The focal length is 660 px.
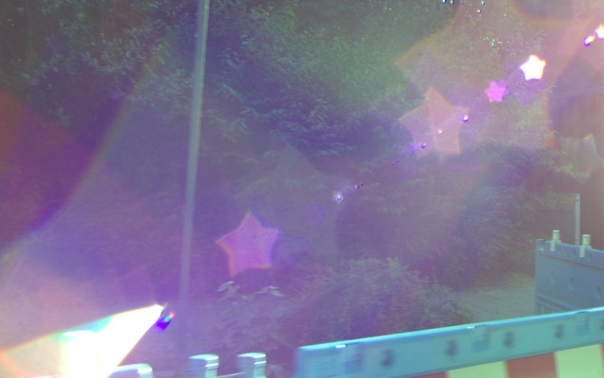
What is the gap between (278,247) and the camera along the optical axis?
312 inches

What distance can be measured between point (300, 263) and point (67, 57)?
3401 mm

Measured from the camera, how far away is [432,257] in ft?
26.7

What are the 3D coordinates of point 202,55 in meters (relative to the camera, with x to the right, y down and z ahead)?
(-1.37, -1.82, 9.45)

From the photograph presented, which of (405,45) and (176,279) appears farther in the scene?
(405,45)

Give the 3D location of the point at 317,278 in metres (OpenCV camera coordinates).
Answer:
(0.21, 1.05, 8.14)

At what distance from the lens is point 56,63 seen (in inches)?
265

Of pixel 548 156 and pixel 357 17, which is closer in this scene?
pixel 548 156

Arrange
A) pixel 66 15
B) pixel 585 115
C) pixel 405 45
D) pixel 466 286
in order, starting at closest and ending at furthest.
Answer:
pixel 66 15, pixel 466 286, pixel 405 45, pixel 585 115

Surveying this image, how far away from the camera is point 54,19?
7106mm

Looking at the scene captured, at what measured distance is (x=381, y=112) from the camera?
8.15 meters

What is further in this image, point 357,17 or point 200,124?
point 357,17

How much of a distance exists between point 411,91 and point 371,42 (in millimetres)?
894

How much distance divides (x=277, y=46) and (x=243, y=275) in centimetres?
286

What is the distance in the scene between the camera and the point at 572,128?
11.0 metres

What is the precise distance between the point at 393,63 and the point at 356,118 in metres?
1.81

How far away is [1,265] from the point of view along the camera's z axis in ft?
24.6

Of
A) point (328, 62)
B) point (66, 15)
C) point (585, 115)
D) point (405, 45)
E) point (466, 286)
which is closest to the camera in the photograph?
point (66, 15)

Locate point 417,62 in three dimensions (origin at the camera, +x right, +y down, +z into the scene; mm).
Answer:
(1636, -1700, 9069)

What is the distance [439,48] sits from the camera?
1026 centimetres

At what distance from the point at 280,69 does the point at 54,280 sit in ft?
11.5

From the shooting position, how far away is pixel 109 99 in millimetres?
7936

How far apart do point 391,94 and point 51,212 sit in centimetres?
427
